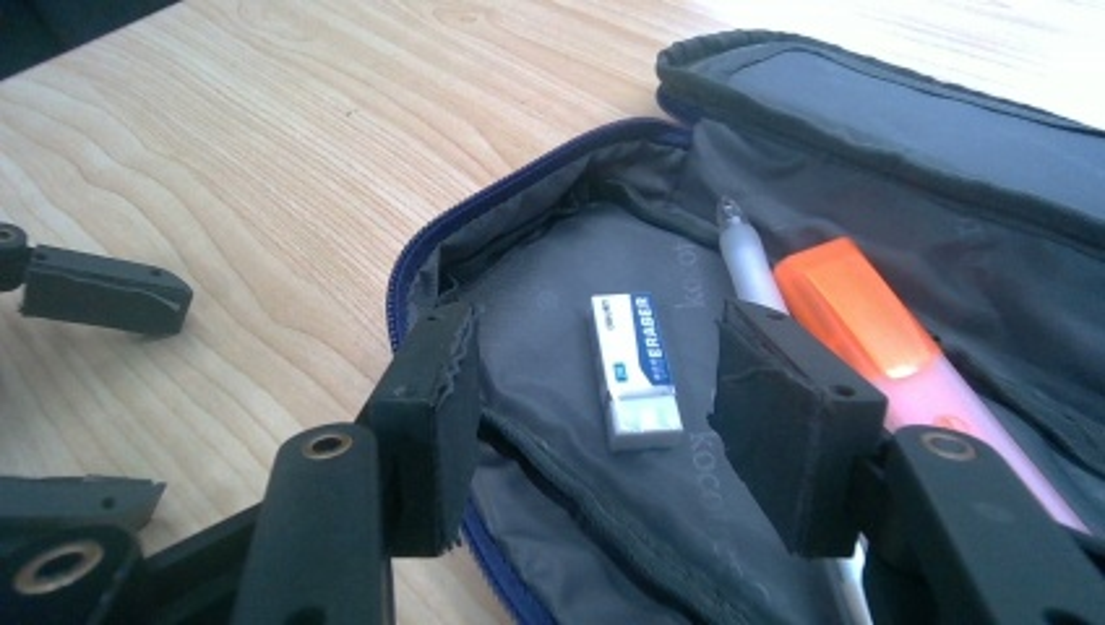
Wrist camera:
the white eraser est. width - 1.8 centimetres
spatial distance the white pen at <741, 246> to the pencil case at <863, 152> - 4.3 centimetres
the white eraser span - 4.2 centimetres
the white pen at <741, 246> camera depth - 16.4 centimetres
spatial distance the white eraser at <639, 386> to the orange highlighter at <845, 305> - 5.7 centimetres
